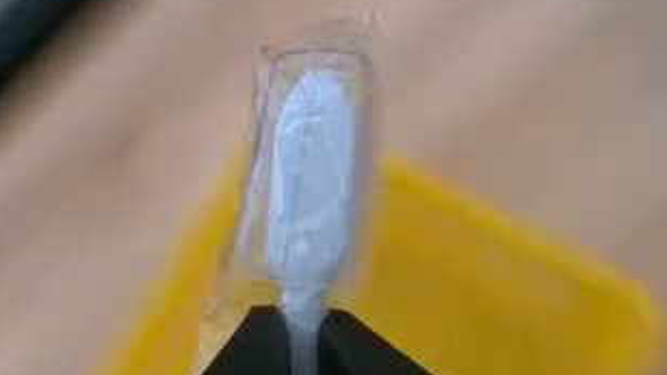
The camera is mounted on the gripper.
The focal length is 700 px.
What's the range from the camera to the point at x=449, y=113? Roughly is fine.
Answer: 24 centimetres
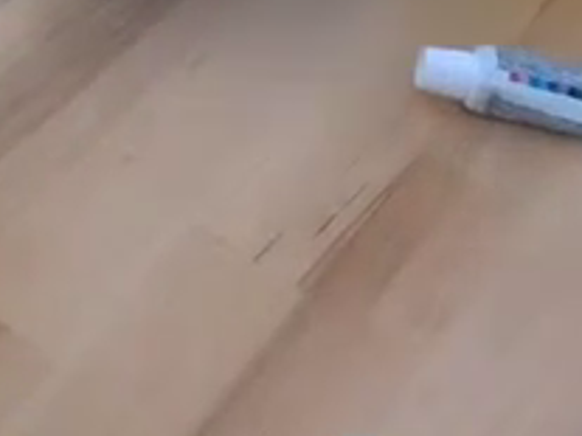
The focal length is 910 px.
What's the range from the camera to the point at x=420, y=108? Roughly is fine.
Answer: 35 centimetres
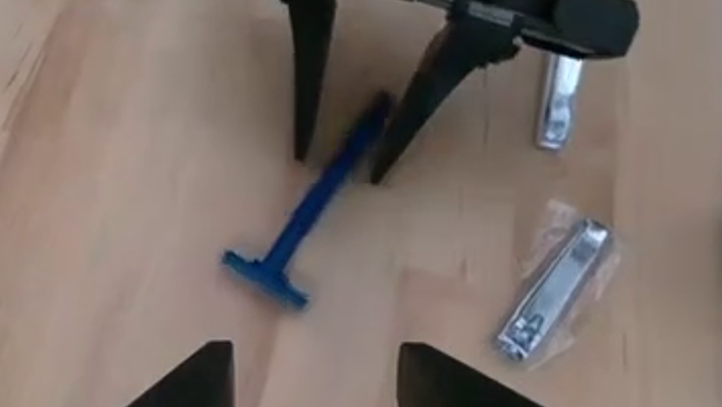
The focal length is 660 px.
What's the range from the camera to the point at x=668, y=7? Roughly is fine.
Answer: 39 centimetres
